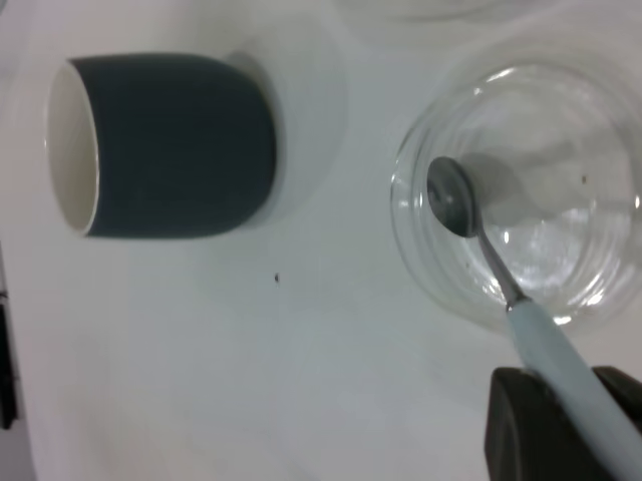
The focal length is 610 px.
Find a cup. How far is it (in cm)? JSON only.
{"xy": [162, 144], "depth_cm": 26.2}
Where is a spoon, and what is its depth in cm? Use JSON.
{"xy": [545, 350], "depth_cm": 12.1}
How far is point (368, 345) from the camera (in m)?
0.266
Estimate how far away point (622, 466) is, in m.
0.099
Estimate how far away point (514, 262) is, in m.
0.203
